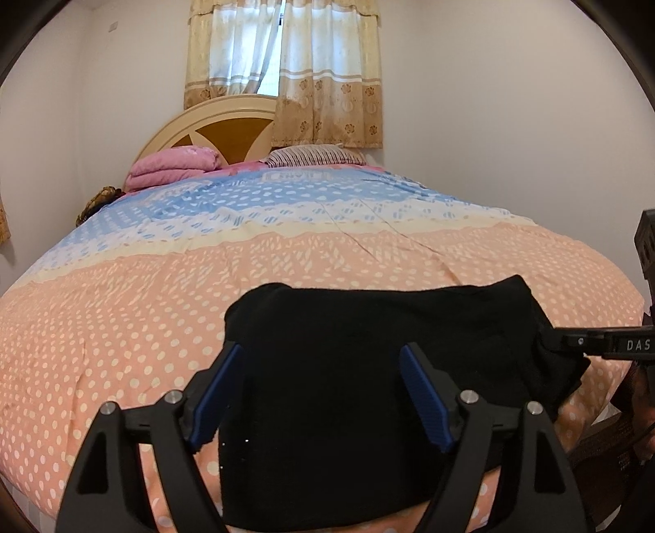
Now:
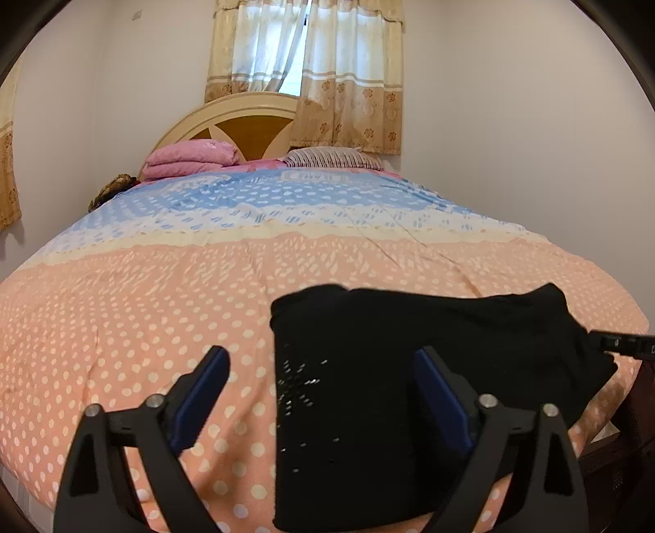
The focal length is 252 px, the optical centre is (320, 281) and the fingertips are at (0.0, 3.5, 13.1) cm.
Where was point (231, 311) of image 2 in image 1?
[206, 315]
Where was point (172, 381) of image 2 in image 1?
[152, 386]
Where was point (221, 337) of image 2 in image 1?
[196, 341]
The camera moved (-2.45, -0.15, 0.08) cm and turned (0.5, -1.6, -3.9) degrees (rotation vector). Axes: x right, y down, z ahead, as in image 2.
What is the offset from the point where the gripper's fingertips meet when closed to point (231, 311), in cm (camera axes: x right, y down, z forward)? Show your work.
Match in image 1: (206, 315)
Lens distortion: too large to triangulate
Depth by eye ≈ 24.9 cm
Right of the camera ≈ -9.2 cm
Down from the camera ≈ 3.1 cm
From the fingertips = (right, down, depth) - fingertips = (-9.2, 3.1, 24.9) - (0.0, 3.5, 13.1) = (-9.2, -0.4, 11.8) cm
Would closing now pinch that exact spot? no
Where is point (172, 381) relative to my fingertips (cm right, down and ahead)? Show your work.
Match in image 1: (152, 386)
Lens distortion: too large to triangulate
Depth by eye ≈ 16.9 cm
Right of the camera ≈ -12.1 cm
Down from the camera ≈ 8.2 cm
From the fingertips = (right, down, depth) - fingertips = (-12.1, 8.2, 16.9) - (0.0, 3.5, 13.1) = (-12.1, 4.7, 3.8) cm
Would closing now pinch that exact spot? no
